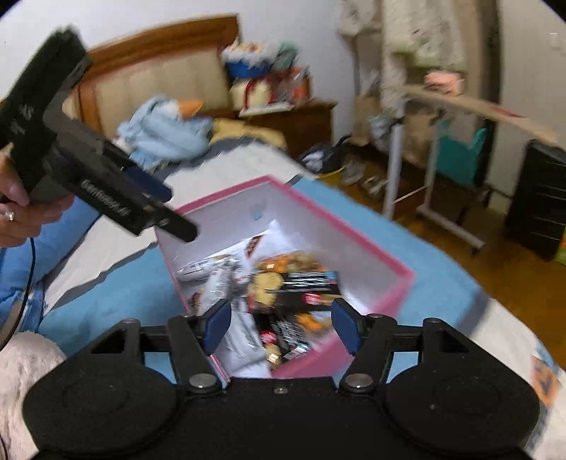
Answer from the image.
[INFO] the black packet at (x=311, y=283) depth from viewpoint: 31.9 centimetres.
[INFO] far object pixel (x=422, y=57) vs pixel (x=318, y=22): Pixel (x=318, y=22).
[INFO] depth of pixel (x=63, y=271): 49.5 centimetres.
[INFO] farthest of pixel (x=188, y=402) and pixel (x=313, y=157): Pixel (x=313, y=157).
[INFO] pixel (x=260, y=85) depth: 109.1 centimetres.
